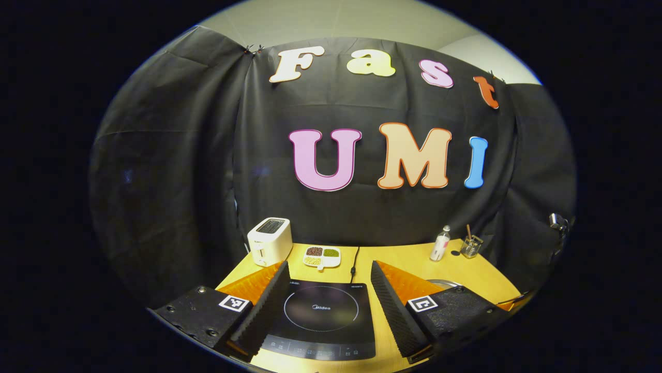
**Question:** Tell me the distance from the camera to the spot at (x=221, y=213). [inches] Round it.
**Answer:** 28 inches

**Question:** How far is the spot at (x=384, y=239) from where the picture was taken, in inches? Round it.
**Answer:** 29 inches

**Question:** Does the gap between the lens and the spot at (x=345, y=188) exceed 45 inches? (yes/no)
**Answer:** No

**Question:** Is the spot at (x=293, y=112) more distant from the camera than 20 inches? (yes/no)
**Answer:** Yes

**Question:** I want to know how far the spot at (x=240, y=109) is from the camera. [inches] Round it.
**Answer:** 26 inches

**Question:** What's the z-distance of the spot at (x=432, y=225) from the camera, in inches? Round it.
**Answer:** 27 inches

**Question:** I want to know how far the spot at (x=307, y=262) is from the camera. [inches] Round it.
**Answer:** 23 inches

